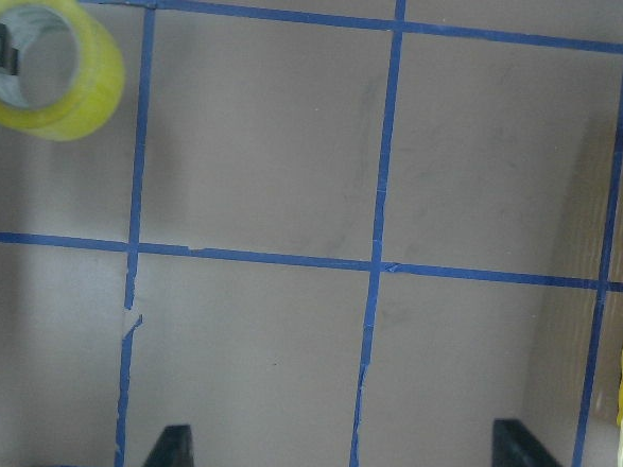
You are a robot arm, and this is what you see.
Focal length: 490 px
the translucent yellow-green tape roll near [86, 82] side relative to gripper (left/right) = Left.
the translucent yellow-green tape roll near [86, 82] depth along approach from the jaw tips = 0.256 m.
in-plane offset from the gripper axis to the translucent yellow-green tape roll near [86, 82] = 0.189 m to the left, then 0.173 m up.
